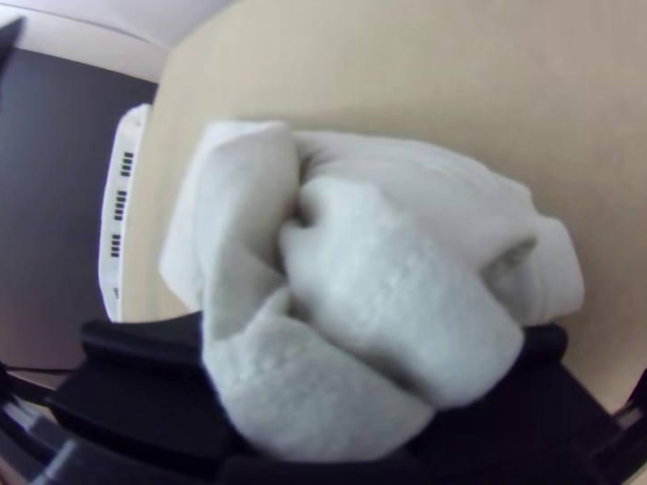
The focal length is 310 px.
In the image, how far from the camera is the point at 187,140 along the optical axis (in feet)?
1.17

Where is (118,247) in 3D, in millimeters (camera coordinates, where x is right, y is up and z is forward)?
(-684, -36, 869)

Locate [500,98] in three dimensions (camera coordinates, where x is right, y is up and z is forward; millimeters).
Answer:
(86, 67, 119)

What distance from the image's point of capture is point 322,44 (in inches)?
7.93

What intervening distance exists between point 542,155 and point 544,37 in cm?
6.5

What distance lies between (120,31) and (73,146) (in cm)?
67.7

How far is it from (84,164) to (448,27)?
1528mm

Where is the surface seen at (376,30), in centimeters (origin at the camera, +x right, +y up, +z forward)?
(3.6, 14.0, 16.7)

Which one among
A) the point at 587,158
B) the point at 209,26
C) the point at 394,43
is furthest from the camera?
the point at 209,26

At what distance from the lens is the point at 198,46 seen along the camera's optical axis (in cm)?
38.8

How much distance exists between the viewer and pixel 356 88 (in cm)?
17.8

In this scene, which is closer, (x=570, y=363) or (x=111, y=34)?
(x=570, y=363)

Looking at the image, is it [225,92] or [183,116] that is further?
[183,116]

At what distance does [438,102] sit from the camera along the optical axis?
14.2 centimetres

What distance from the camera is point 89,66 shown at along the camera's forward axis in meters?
0.95

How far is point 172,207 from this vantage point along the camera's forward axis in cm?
36.8

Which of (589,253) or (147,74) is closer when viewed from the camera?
(589,253)

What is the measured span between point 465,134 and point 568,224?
0.07 m

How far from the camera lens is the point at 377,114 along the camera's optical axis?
0.17m

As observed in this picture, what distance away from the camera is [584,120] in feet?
0.30

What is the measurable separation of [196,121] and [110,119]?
122.4cm

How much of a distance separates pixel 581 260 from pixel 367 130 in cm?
13.5

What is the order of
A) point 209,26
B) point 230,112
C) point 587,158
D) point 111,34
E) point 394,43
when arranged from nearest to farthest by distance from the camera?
1. point 587,158
2. point 394,43
3. point 230,112
4. point 209,26
5. point 111,34
